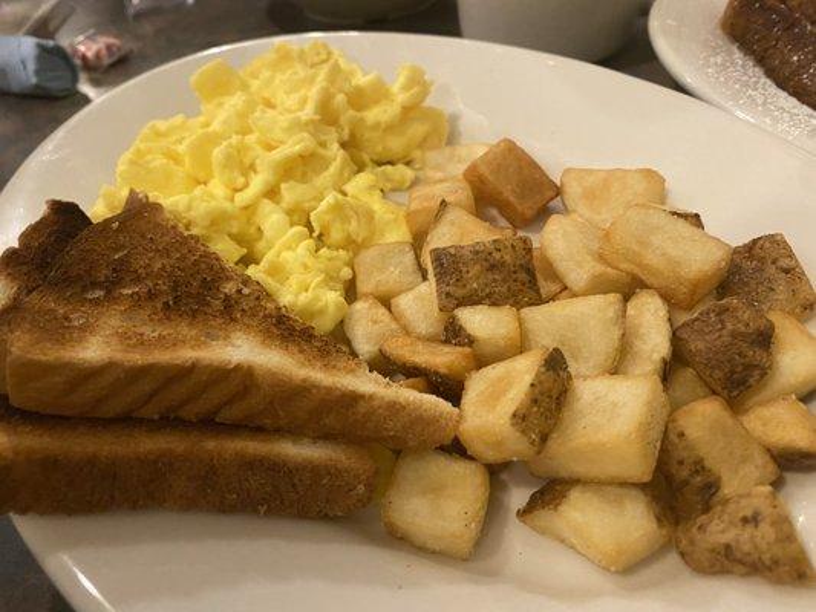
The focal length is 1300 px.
**i need the depth for the browned potato cube seen at [746, 539]
No need to be exact.**
approximately 0.30 meters

**Estimate depth: the diced potato seen at [599, 520]. No need to be exact.**
approximately 0.32 meters

**What distance separates the toasted bread triangle seen at [193, 345] from the camera? No need to be exact.**
approximately 0.34 meters

